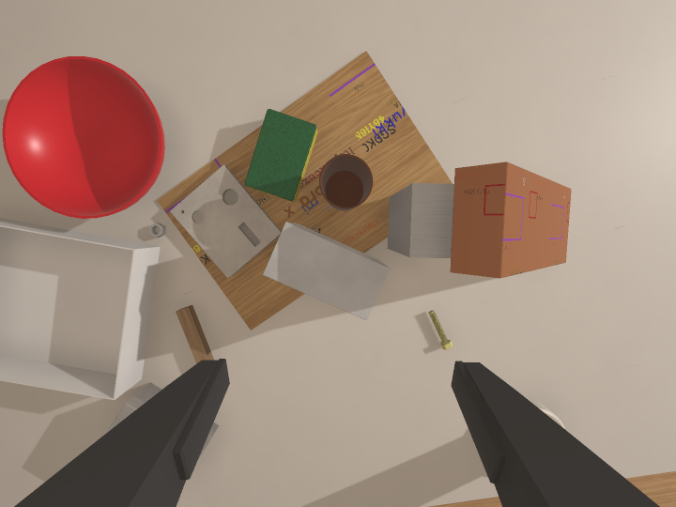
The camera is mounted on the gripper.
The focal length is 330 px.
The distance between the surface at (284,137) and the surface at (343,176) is 3 inches.
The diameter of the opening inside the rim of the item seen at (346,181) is 2 inches.
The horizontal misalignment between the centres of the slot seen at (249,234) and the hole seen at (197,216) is 3 inches.
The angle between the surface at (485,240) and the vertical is 44°.
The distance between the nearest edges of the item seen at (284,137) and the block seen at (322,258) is 1 inch.
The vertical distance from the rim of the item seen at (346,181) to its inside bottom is 3 inches.
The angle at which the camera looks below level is 86°.
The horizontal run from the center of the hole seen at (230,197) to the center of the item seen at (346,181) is 6 inches.
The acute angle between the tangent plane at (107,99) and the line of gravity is 55°.
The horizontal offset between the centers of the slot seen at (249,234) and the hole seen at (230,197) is 2 inches.
